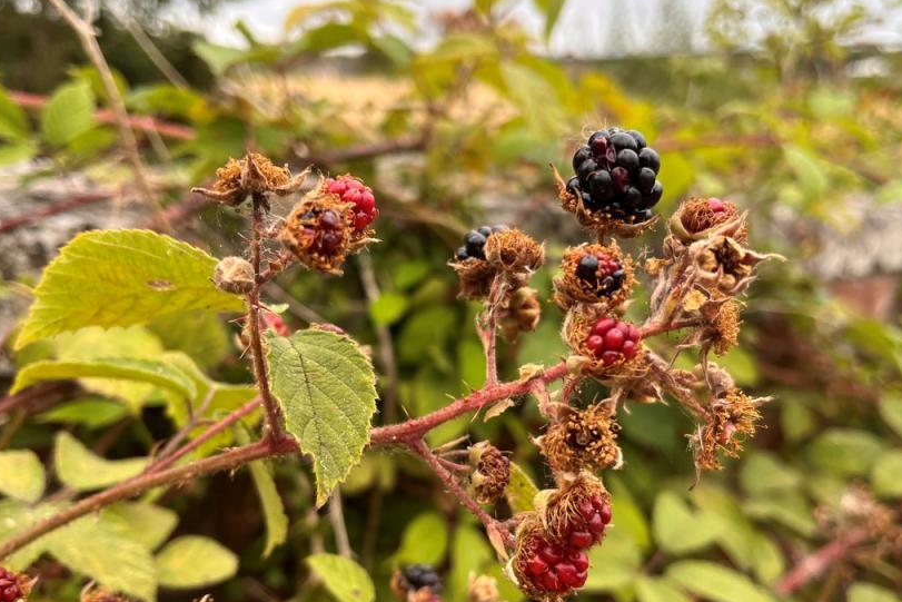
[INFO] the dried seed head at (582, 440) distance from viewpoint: 195 mm.
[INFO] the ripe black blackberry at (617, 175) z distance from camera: 204 mm.
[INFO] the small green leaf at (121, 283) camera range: 212 mm.
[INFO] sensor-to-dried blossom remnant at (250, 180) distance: 189 mm.
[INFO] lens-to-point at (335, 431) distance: 189 mm.
